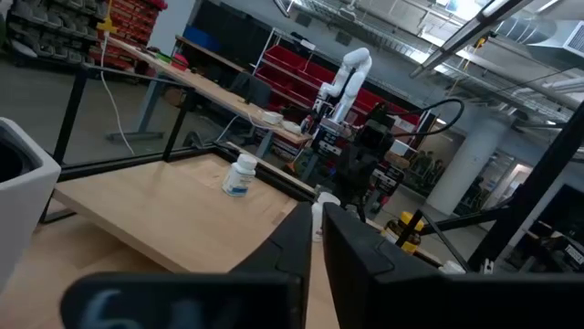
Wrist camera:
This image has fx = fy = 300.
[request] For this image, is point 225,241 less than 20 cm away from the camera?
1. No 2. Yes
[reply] 1. No
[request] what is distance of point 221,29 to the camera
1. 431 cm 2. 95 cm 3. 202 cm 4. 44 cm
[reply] 1. 431 cm
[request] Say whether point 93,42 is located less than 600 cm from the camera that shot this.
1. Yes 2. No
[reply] 1. Yes
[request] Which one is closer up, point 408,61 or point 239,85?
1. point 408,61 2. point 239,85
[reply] 2. point 239,85
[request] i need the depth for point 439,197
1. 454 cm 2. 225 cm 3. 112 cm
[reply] 1. 454 cm
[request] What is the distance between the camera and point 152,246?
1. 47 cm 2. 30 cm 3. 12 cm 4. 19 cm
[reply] 2. 30 cm
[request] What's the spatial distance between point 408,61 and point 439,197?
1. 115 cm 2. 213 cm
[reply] 2. 213 cm
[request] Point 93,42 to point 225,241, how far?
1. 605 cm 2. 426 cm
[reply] 2. 426 cm
